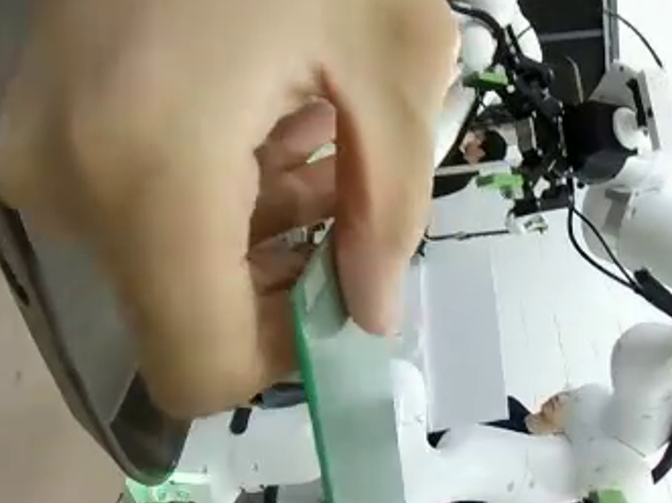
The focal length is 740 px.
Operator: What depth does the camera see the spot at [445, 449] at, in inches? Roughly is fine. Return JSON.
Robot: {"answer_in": 38}
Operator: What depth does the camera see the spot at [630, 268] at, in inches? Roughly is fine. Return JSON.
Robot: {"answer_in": 29}
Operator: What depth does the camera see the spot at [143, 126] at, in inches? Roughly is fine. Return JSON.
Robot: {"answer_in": 5}
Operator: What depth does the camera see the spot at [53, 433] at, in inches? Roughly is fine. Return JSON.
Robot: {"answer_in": 23}
